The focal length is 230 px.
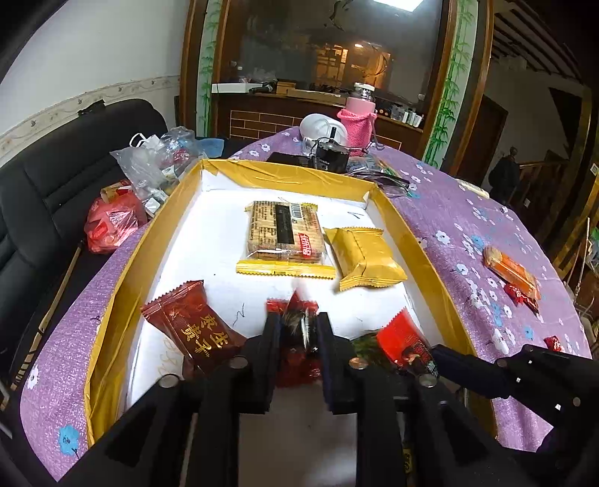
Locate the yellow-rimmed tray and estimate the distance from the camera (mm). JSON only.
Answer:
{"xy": [419, 254], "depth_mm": 194}

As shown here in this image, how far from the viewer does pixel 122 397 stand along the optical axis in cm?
8.8

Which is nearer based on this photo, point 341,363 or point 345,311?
point 341,363

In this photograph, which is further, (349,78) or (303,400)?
(349,78)

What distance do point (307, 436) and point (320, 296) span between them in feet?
0.36

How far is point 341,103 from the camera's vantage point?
970mm

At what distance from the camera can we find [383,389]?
0.06 m

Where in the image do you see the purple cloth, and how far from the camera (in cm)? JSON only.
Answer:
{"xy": [461, 210], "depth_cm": 40.6}

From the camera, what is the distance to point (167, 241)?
17.9cm

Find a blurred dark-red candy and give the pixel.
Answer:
[298, 318]

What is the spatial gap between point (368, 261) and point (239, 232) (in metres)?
0.12

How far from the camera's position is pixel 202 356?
104 mm

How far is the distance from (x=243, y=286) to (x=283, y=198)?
13.9 cm

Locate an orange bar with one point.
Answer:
(510,267)

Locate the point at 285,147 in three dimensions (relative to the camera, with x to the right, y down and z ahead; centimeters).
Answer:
(-2.1, -22.8, 43.5)

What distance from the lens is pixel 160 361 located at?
118mm

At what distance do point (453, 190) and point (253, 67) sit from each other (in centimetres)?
135.7

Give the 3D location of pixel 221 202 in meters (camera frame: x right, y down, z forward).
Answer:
(-0.086, -0.065, 0.251)

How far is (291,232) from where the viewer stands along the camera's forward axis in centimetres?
20.7

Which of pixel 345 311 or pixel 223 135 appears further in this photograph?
pixel 223 135

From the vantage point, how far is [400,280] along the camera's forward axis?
0.618 feet
